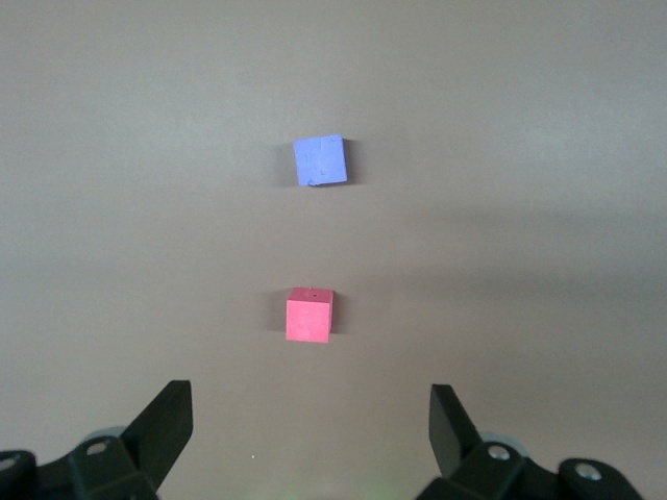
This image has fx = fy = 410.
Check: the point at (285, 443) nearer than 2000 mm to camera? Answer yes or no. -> yes
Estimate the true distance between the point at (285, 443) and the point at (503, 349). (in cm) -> Looks like 38.3 cm.
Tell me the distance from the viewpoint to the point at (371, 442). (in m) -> About 0.657 m.
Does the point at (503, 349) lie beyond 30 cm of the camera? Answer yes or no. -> yes
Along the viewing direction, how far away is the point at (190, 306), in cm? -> 62.6 cm or so.
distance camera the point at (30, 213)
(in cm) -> About 60.8 cm.
